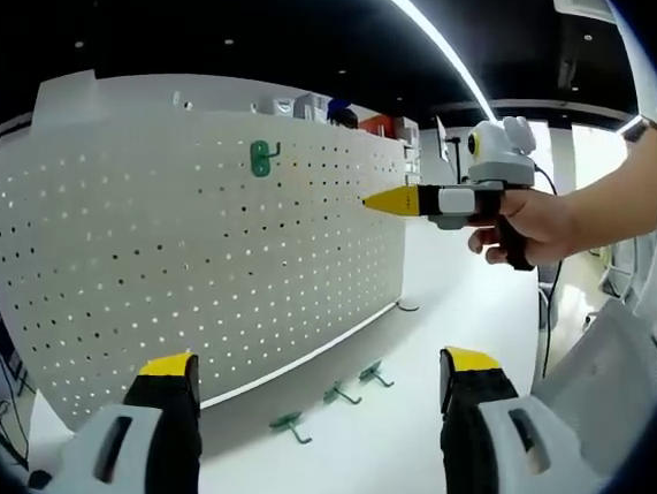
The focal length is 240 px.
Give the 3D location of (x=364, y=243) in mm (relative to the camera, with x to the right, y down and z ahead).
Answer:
(64, -6, 436)

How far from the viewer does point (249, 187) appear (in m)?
0.267

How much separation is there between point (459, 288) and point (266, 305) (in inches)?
21.34

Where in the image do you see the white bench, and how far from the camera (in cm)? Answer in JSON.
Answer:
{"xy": [406, 341], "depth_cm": 41.5}

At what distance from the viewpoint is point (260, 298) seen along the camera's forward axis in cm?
30.2

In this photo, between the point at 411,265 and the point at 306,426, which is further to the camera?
the point at 411,265

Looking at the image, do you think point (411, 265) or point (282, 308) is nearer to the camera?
point (282, 308)

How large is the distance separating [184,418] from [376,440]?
258 millimetres

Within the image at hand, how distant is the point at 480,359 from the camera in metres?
0.084

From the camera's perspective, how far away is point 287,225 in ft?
1.031

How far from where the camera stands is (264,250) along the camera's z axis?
29.6 cm

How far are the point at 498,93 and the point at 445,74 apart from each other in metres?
1.306

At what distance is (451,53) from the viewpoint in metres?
1.804

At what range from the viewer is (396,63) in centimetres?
262.0

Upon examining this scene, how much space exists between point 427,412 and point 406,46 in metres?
3.504

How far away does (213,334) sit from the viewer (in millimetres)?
261

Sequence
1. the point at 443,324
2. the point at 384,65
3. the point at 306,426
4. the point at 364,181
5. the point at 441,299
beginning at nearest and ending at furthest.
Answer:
the point at 306,426, the point at 364,181, the point at 443,324, the point at 441,299, the point at 384,65

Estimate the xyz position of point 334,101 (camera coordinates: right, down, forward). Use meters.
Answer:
(0.120, -2.408, 3.543)

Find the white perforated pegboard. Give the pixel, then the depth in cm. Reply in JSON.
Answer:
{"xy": [176, 260], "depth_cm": 22.1}
